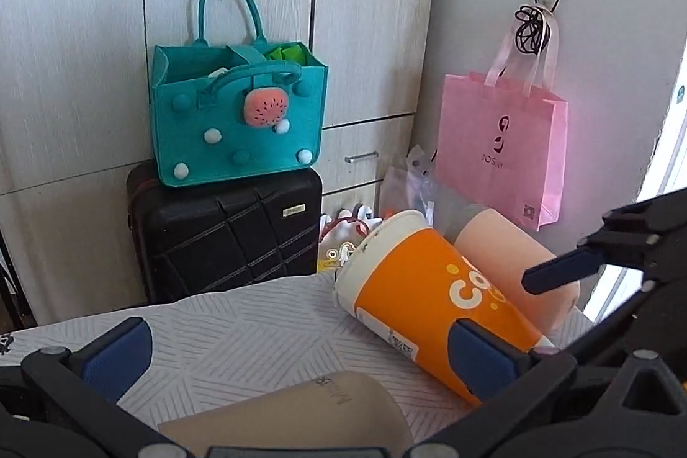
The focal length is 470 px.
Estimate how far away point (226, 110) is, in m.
0.709
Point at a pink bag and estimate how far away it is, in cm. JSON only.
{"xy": [504, 131], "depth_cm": 86.3}
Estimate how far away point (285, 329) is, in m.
0.317
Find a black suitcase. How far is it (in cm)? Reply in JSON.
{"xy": [225, 235], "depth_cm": 80.4}
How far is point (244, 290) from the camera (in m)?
0.346
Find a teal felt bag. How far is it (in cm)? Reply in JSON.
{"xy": [232, 112], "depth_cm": 71.8}
